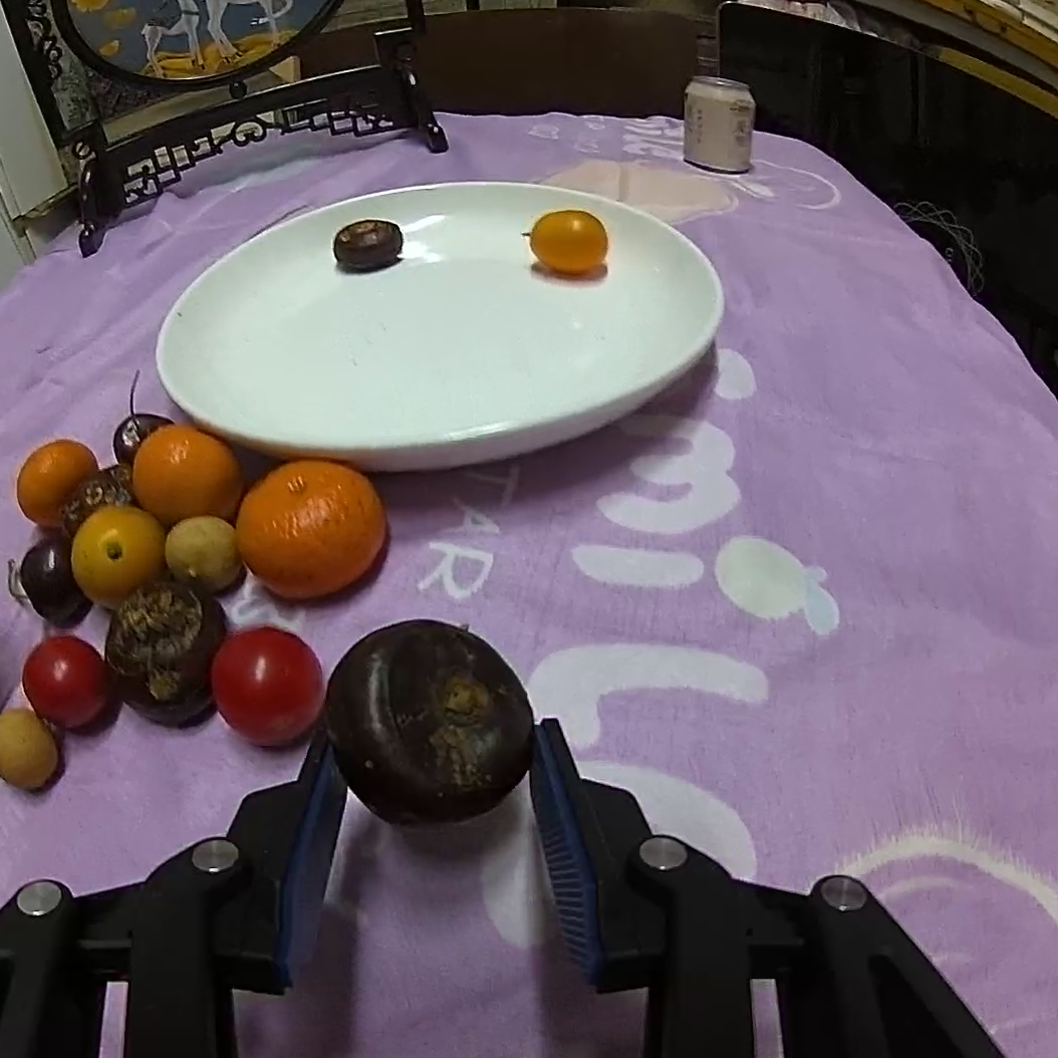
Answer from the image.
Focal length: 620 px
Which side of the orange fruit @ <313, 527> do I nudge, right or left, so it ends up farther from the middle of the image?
right
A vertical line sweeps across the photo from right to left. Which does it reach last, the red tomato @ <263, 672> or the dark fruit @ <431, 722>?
the red tomato
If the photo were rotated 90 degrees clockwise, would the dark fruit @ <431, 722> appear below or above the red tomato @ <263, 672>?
below
